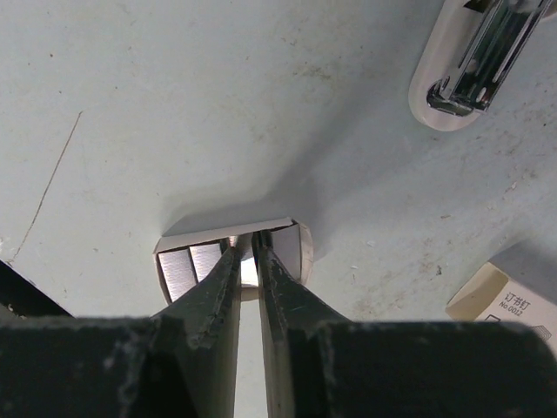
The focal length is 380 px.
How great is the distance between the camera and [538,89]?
0.484 feet

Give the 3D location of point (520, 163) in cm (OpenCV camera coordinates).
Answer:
(9.8, -1.9, 16.0)

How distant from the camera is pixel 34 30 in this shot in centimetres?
11.7

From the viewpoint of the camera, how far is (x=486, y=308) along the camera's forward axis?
0.167 meters

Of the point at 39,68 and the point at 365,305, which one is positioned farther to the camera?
the point at 365,305

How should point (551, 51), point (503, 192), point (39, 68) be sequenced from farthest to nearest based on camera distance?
point (503, 192), point (551, 51), point (39, 68)

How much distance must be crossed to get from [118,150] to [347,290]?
0.382 ft

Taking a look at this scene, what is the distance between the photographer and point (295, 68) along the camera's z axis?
0.133 m

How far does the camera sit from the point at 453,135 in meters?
0.151

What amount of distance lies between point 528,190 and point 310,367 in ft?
0.526

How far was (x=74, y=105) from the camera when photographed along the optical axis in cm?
12.8

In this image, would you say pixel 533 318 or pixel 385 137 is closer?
pixel 385 137

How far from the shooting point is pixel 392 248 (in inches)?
6.67

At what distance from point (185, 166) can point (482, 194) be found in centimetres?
12.3

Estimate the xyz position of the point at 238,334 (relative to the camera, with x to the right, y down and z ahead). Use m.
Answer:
(-0.019, 0.061, 0.180)

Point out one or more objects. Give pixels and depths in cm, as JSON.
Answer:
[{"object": "small white cardboard box", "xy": [520, 309], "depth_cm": 17.0}, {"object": "pale blue-green worktop", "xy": [95, 104], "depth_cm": 12.9}, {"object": "staples", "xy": [185, 266], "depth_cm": 14.9}]

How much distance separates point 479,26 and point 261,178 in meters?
0.087

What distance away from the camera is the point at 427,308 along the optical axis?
0.186 m
